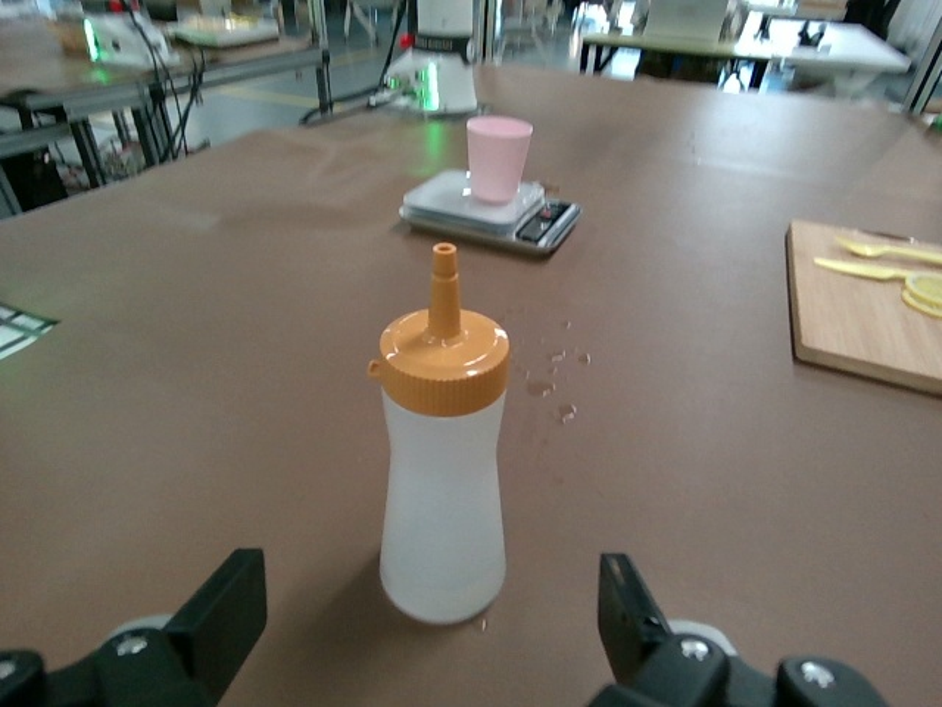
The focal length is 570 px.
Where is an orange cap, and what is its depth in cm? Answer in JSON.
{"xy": [443, 367], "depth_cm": 21.9}
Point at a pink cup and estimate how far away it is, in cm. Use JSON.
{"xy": [498, 139], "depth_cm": 63.3}
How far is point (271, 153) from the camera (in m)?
0.926
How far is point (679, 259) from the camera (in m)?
0.674
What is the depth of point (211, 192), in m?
0.781
